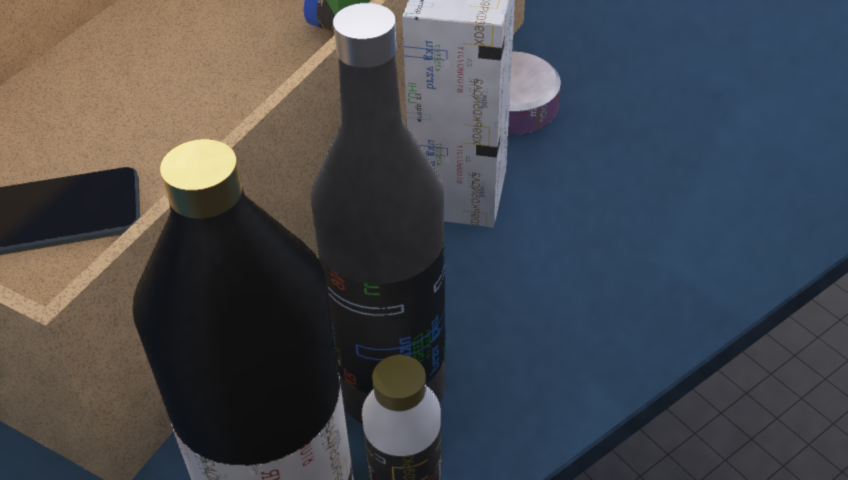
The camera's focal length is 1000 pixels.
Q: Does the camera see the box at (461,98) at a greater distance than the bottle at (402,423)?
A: yep
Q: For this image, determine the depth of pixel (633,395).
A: 27.2 inches
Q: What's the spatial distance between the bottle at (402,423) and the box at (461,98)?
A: 10.1 inches
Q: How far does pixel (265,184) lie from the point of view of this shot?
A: 26.5 inches
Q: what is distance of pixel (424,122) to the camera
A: 29.1 inches
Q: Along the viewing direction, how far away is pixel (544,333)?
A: 28.8 inches
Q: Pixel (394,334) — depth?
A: 23.7 inches
